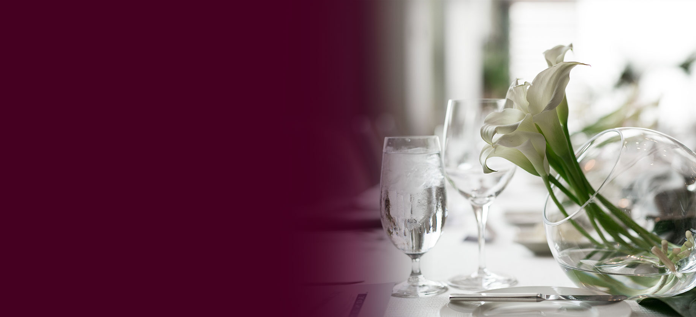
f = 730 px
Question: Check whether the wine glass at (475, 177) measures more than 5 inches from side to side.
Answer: no

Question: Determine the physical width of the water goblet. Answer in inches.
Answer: 2.7 inches

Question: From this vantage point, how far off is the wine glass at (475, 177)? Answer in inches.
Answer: 34.1 inches

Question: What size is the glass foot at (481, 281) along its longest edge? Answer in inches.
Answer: 3.1 inches

